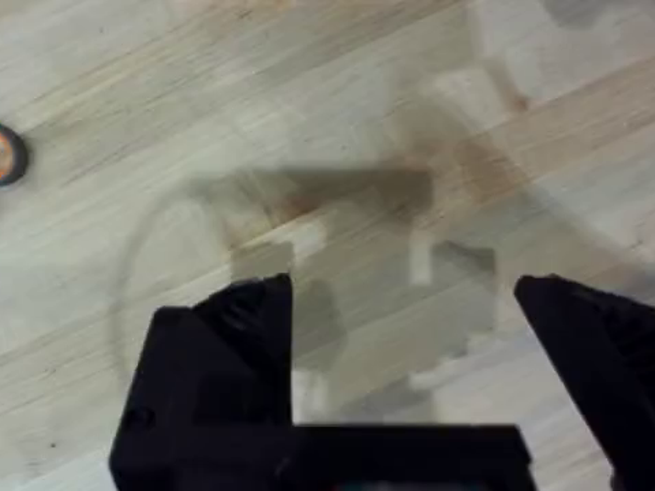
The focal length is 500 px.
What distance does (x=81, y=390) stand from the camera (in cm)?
34.8

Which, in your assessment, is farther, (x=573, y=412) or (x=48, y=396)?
(x=573, y=412)

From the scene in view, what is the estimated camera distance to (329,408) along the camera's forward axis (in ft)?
1.185

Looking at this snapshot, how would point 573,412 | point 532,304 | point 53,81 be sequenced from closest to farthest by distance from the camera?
point 532,304 → point 53,81 → point 573,412

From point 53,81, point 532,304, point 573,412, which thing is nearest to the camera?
point 532,304

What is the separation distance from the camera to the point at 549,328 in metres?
0.171

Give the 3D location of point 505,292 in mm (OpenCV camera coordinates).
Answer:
(128, 34, 369)

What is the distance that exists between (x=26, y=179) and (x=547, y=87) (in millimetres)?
378

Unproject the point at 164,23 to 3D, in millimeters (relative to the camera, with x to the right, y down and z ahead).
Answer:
(-116, -157, 346)

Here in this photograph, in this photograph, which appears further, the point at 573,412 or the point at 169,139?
the point at 573,412

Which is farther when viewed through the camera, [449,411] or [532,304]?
[449,411]

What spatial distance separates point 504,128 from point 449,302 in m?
0.130

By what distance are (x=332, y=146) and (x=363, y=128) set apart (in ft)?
0.084

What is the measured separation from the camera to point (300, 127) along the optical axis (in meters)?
0.355

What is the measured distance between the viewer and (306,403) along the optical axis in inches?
14.18

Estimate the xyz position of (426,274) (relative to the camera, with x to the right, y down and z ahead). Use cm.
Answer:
(7.1, 2.1, 36.4)

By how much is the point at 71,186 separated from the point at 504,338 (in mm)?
330

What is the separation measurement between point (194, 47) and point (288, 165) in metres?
0.107

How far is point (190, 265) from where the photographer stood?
35.1 cm

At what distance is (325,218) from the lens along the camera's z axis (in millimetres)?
358

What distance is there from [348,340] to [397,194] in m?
0.111

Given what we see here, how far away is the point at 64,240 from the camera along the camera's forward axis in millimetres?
344

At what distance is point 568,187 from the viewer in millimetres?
370
